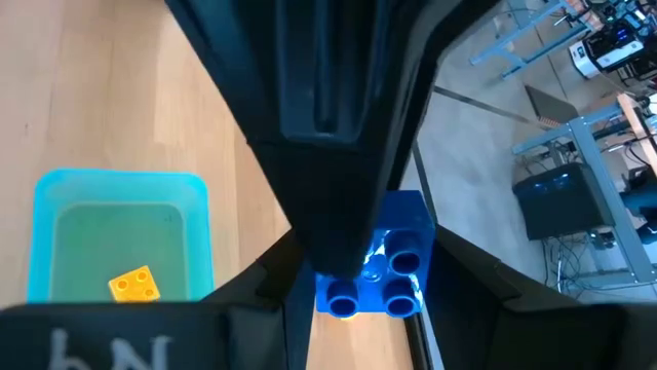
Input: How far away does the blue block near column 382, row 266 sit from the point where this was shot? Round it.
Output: approx. 0.1 m
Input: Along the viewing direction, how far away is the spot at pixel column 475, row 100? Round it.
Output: approx. 2.7 m
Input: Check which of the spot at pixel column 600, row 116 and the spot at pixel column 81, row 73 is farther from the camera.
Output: the spot at pixel column 600, row 116
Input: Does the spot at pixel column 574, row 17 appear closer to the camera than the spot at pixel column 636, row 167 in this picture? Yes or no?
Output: no
